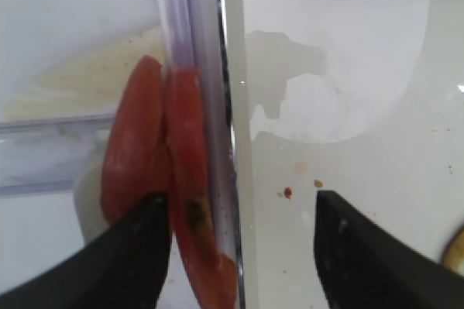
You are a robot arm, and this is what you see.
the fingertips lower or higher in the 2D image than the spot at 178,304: Higher
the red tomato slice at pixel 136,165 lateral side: Left
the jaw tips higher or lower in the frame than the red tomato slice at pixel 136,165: Lower
